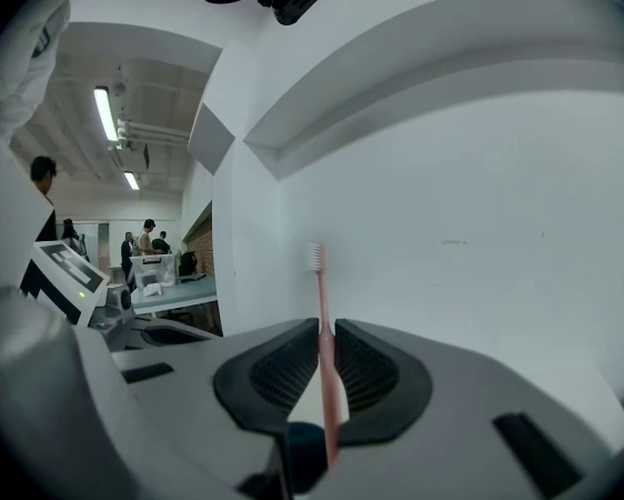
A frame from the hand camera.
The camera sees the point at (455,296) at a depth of 245 mm.
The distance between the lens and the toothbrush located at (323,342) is 105 mm.
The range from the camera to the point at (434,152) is 244 mm.
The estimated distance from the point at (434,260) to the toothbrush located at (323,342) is 283 mm.
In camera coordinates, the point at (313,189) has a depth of 487 mm.
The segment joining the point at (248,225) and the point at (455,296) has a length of 603 mm.
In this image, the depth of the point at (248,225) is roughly 557 mm.
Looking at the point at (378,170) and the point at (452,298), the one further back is the point at (378,170).
